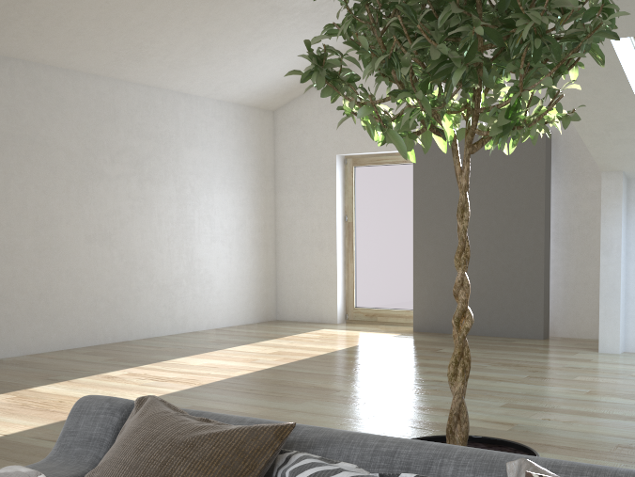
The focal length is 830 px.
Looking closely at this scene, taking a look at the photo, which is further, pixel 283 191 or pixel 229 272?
pixel 283 191

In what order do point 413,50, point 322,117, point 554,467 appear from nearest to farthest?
1. point 554,467
2. point 413,50
3. point 322,117

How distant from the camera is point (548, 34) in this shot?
74.2 inches

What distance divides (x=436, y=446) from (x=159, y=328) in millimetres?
8139

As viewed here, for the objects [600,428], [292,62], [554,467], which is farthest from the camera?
[292,62]

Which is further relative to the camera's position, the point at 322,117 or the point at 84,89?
the point at 322,117

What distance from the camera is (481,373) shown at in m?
6.63

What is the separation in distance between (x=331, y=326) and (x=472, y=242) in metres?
2.16

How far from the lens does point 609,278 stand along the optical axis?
25.2 ft

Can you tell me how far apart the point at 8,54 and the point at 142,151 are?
5.84ft

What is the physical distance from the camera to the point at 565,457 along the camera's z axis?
405cm

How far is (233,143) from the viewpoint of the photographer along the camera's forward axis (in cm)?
1061

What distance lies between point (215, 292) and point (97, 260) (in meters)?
1.82

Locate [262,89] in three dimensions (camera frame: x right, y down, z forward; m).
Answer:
(-0.66, -1.81, 10.50)

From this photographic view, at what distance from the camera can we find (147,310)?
9407mm

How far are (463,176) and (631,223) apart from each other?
6.23 metres

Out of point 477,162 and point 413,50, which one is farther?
point 477,162

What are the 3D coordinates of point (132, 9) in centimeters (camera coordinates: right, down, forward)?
(-166, -206, 794)

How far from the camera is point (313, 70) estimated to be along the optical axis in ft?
6.77

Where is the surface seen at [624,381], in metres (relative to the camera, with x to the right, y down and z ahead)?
(2.35, 1.09, 6.17)

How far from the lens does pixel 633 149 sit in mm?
7193

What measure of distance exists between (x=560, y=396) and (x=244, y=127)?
6.29 metres

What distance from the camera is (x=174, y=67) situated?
30.3 feet
